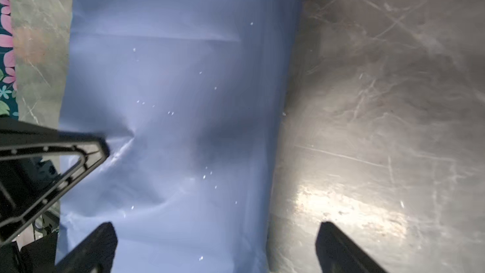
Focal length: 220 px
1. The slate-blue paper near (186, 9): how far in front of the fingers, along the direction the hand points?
Approximately 81mm.
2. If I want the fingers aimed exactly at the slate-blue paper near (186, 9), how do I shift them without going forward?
15mm to the left / 77mm up.
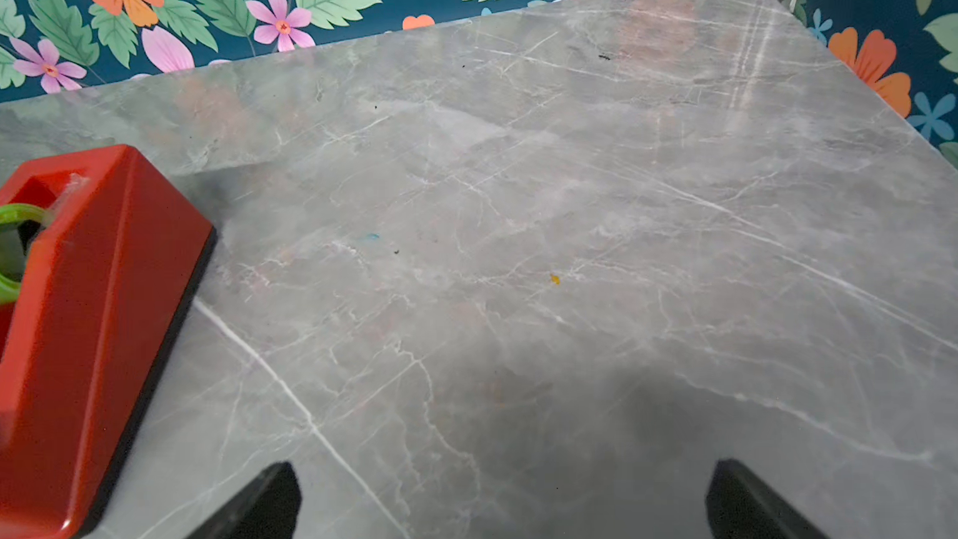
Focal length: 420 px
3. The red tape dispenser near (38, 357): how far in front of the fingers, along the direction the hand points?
Approximately 63mm.
